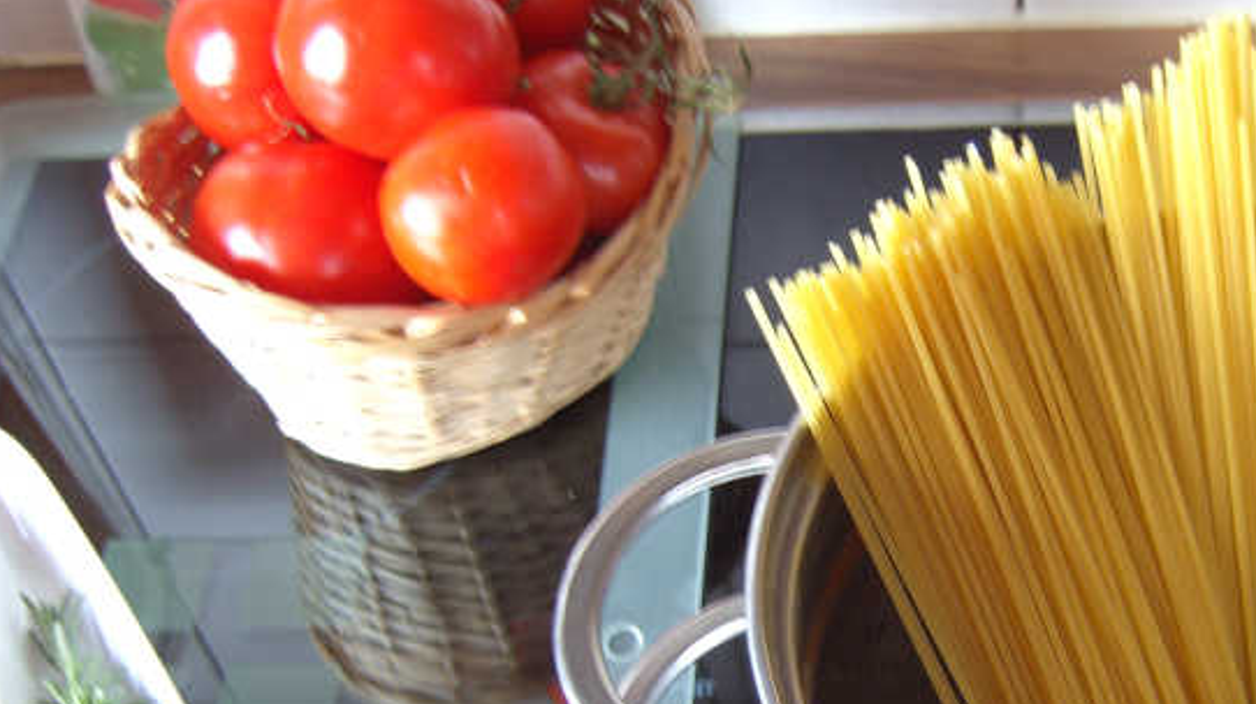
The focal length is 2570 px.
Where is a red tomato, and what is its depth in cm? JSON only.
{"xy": [388, 47], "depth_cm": 70.5}
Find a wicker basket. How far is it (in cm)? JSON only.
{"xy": [422, 346], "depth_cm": 71.7}
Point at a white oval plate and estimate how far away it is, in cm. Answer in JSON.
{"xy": [3, 658], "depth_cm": 74.6}
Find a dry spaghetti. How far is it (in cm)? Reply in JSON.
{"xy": [1159, 475], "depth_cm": 61.7}
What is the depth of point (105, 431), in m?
0.83
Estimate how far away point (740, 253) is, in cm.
87.0
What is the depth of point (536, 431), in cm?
81.4
